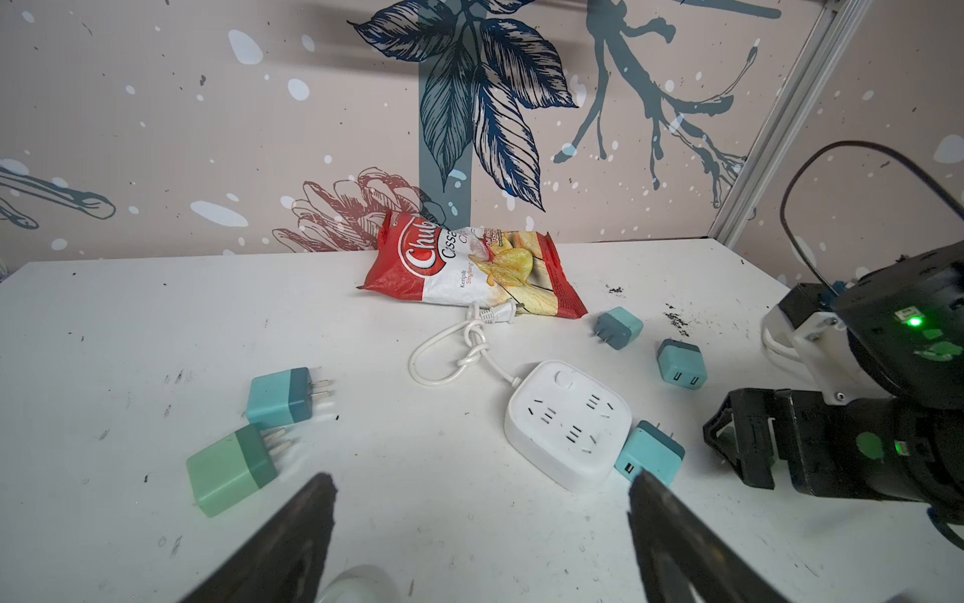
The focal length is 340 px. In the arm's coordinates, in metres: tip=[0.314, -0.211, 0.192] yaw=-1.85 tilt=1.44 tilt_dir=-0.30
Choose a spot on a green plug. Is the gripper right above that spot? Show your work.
Green plug: at (230, 470)
Where the gripper would land: below the image
Error right in the image ≈ -0.157 m
Error up in the image ≈ 0.085 m
Image right, in the arm's axes = (cos(yaw), sin(yaw)) = (cos(-1.85), sin(-1.85)) = (-0.276, -0.961)
Image up, in the arm's axes = (-sin(yaw), cos(yaw)) = (0.961, -0.276)
Move = error right × image right + error up × image up = -0.157 × (-0.276, -0.961) + 0.085 × (0.961, -0.276) = (0.125, 0.127) m
New position = tip + move = (0.314, -0.211) + (0.125, 0.127) = (0.439, -0.084) m
Length of the move = √(0.125² + 0.127²) = 0.178 m
Lined up (within 0.02 m)? 0.178 ≥ 0.02, so no
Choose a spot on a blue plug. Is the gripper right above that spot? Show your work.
Blue plug: at (281, 400)
Where the gripper would land: below the image
Error right in the image ≈ -0.147 m
Error up in the image ≈ 0.142 m
Image right, in the arm's axes = (cos(yaw), sin(yaw)) = (cos(-1.85), sin(-1.85)) = (-0.276, -0.961)
Image up, in the arm's axes = (-sin(yaw), cos(yaw)) = (0.961, -0.276)
Move = error right × image right + error up × image up = -0.147 × (-0.276, -0.961) + 0.142 × (0.961, -0.276) = (0.177, 0.102) m
New position = tip + move = (0.314, -0.211) + (0.177, 0.102) = (0.491, -0.109) m
Length of the move = √(0.177² + 0.102²) = 0.204 m
Lined up (within 0.02 m)? 0.204 ≥ 0.02, so no
